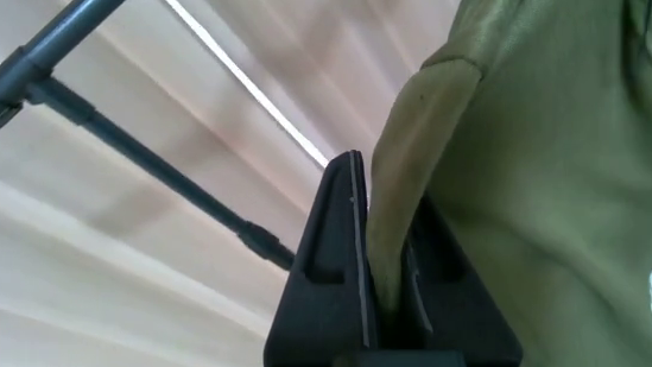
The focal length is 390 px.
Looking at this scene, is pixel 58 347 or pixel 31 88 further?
pixel 58 347

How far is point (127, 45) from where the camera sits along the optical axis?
572mm

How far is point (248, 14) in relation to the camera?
23.36 inches

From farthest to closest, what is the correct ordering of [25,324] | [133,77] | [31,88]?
[25,324] > [133,77] > [31,88]

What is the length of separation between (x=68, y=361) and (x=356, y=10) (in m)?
0.976

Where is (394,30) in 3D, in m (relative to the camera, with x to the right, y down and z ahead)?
(0.126, -0.283, 0.705)

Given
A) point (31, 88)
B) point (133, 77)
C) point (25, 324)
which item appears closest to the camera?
point (31, 88)

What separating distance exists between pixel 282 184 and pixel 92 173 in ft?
1.112

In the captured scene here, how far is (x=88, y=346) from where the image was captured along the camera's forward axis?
882mm

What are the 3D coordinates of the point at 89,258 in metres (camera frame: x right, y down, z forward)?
(-0.457, 0.145, 0.756)

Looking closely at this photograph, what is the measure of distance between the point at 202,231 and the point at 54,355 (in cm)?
44.5

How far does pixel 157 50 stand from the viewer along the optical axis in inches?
23.40

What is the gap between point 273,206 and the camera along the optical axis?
2.712 ft

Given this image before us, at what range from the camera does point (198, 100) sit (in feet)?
2.152

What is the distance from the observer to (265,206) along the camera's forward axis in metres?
0.817

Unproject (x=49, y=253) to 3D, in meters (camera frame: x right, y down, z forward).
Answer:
(-0.509, 0.129, 0.720)

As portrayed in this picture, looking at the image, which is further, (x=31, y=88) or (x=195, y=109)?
(x=195, y=109)

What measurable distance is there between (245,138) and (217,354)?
672 millimetres

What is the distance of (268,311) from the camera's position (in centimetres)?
102.6

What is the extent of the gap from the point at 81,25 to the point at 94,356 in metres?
0.879

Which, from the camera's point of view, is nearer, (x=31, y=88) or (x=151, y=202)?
(x=31, y=88)

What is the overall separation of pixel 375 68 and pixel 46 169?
1.947ft

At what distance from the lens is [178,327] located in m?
0.950
